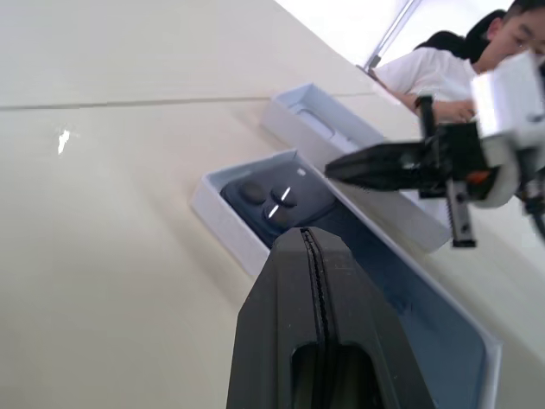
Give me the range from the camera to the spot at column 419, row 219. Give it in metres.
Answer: Looks like 0.284m.
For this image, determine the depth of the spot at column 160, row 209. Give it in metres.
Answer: Close to 0.184m.
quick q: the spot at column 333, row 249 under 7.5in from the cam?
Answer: Yes
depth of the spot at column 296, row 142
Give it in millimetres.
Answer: Roughly 297mm from the viewpoint.
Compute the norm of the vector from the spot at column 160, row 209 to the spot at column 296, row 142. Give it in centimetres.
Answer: Looks like 15.1cm.
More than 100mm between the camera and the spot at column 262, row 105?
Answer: Yes
